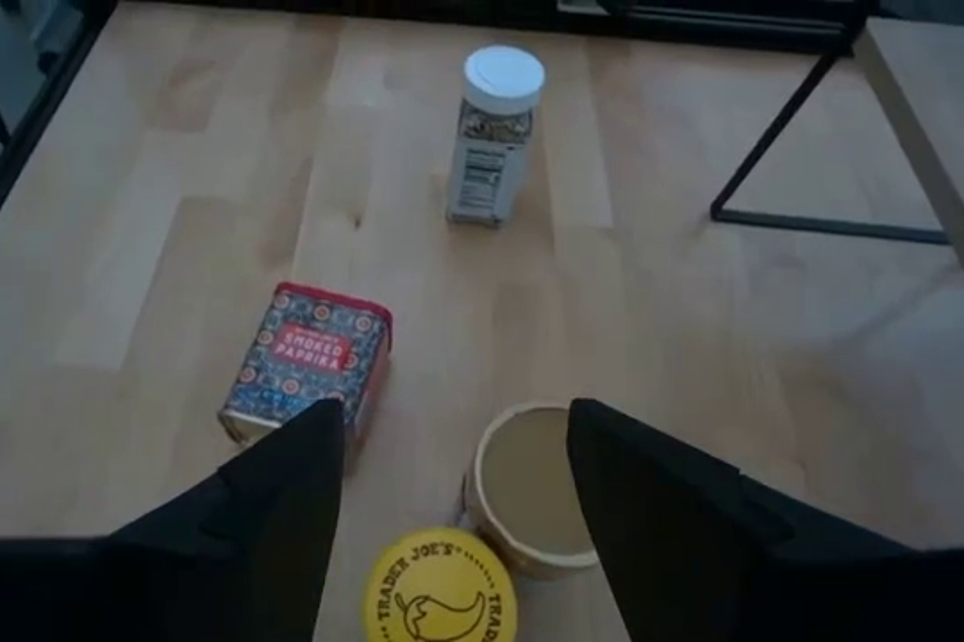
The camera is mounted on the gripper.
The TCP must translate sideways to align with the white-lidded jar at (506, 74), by 5 cm right.
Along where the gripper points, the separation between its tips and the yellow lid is 4 cm.
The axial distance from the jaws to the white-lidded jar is 25 cm.
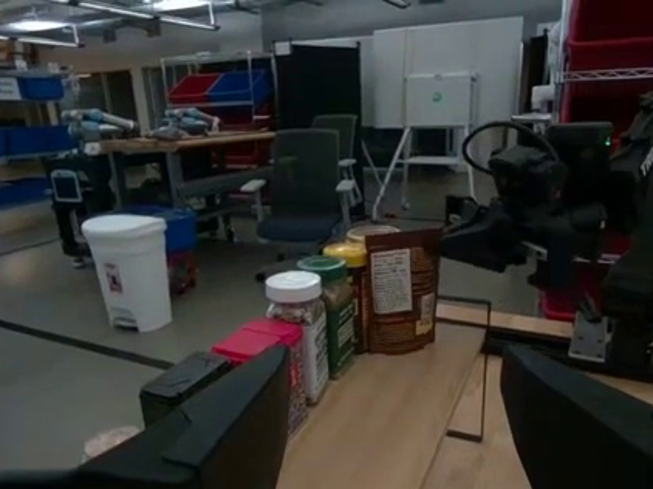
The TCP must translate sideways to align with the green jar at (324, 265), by 4 cm left.
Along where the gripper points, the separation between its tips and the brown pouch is 37 cm.
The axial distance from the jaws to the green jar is 32 cm.
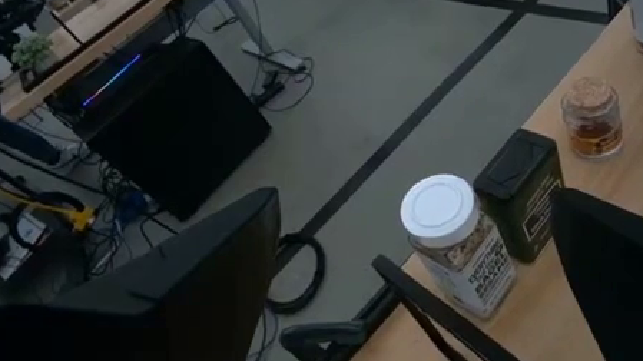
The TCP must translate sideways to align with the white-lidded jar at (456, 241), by 3 cm right.
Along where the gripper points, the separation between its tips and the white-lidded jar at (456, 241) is 12 cm.
